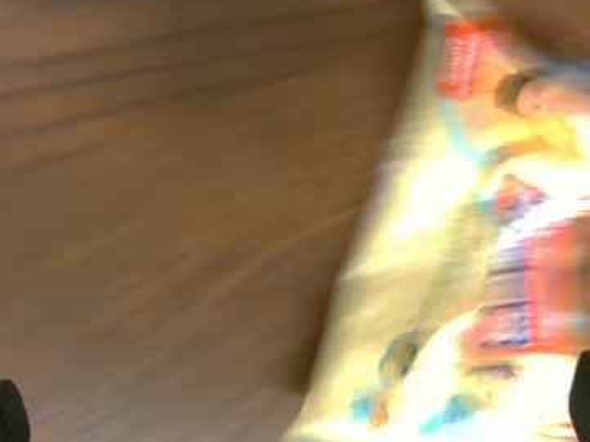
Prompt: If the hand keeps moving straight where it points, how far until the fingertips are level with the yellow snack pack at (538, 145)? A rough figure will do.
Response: 18 centimeters

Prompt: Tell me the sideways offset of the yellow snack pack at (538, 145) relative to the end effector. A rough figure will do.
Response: 12 centimeters right

